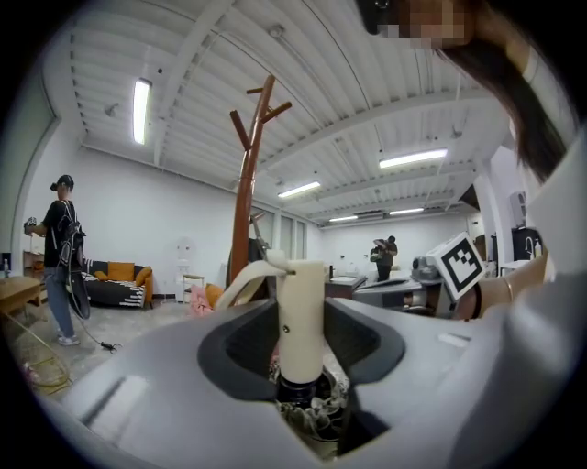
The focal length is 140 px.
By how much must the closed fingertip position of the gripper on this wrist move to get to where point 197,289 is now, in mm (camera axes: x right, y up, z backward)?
(-556, -266, -526)

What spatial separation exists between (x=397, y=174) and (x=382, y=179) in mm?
366

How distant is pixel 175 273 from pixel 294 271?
10.691 ft

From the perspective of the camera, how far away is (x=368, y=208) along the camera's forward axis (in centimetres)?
435.9

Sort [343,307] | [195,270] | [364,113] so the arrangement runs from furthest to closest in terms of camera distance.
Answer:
1. [195,270]
2. [364,113]
3. [343,307]

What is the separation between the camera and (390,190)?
3.40 m

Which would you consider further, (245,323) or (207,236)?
(207,236)

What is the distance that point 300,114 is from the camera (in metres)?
1.56

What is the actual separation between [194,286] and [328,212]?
189.51 inches

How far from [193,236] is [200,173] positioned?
149.8cm

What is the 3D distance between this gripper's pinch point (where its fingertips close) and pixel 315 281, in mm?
21

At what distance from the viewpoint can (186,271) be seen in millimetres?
2327

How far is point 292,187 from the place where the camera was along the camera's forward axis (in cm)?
370.4

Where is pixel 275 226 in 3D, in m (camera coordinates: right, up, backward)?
(-0.708, 0.195, -4.578)

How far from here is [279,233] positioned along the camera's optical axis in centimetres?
456.2

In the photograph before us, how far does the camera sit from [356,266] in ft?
15.33

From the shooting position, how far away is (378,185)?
2967mm

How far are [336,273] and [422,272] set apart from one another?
524.9 cm

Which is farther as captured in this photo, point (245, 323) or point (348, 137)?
point (348, 137)

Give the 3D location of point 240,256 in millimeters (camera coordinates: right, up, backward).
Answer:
(-102, -43, -238)

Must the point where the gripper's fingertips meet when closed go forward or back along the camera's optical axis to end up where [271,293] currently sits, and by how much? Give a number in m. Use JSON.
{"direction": "forward", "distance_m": 0.145}

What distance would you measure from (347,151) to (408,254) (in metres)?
4.05

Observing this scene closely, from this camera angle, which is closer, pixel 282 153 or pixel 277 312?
pixel 277 312

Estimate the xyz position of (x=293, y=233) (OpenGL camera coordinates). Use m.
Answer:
(-0.132, -0.022, -4.894)

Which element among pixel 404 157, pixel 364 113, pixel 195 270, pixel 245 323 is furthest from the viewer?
pixel 195 270

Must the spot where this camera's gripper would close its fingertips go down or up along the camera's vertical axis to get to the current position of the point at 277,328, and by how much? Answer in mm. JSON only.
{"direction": "down", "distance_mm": 25}

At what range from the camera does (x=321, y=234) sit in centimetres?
539.9
